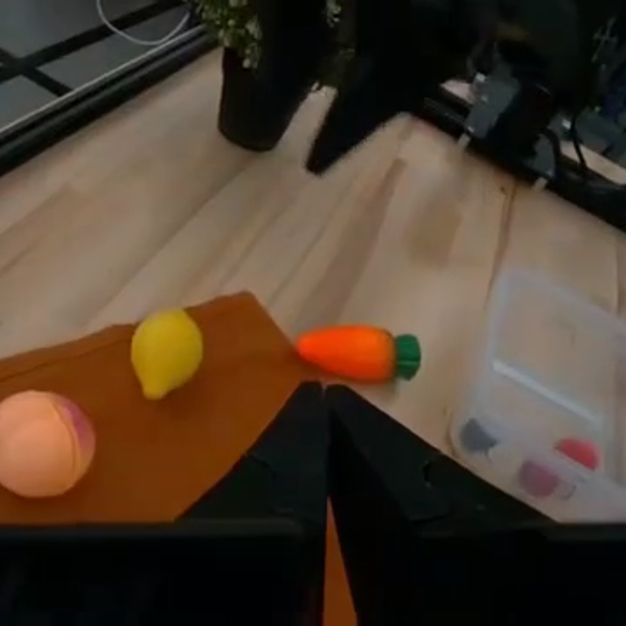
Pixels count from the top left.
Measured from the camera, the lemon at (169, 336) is 0.334m away.
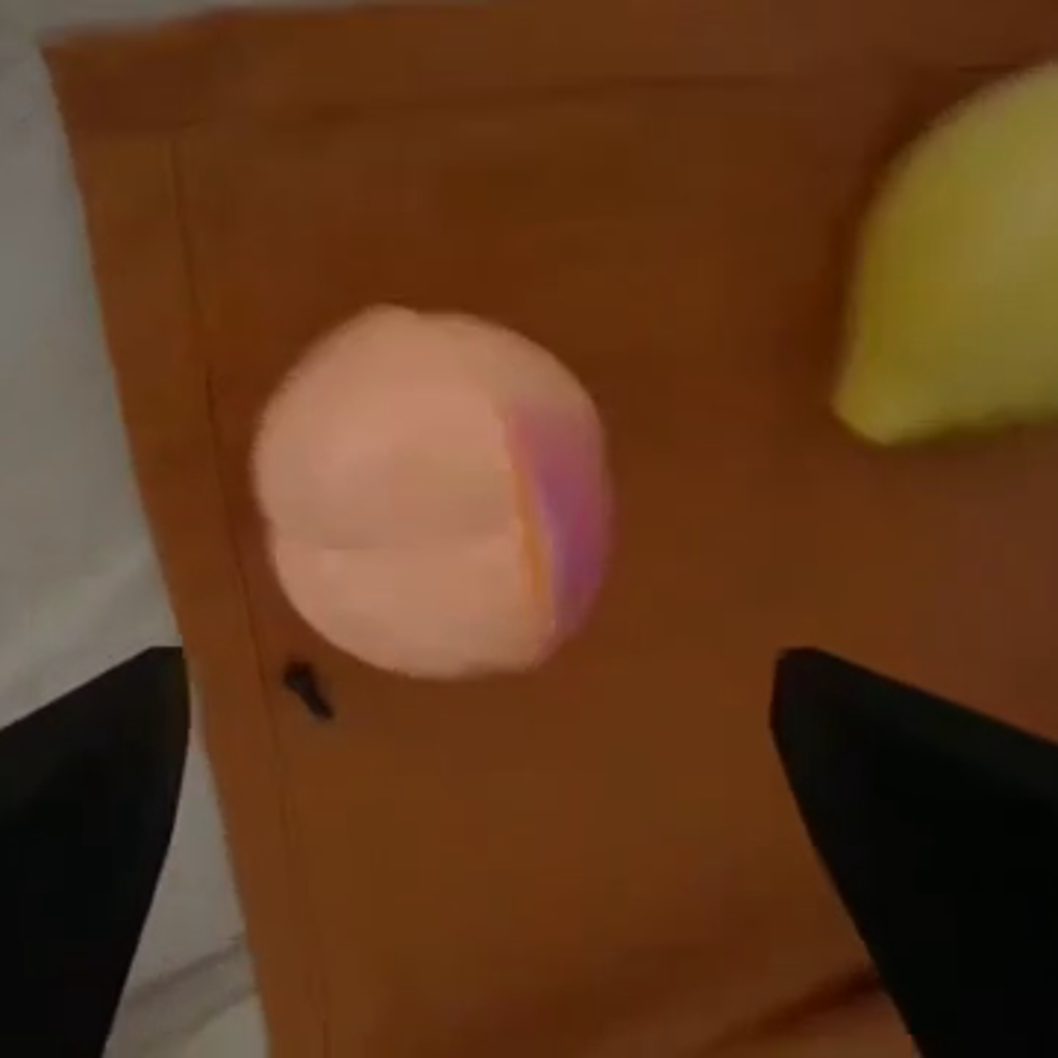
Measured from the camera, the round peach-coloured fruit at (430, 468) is 0.117m away.
